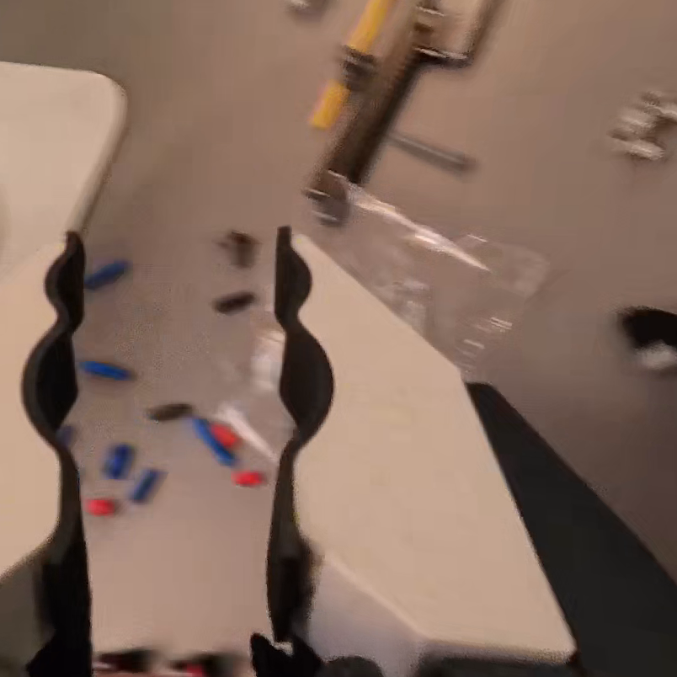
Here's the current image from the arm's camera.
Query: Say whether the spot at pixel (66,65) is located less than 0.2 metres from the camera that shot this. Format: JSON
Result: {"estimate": false}
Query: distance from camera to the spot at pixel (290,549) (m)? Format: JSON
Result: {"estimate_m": 0.07}
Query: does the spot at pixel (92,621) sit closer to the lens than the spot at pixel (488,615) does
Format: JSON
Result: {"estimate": false}
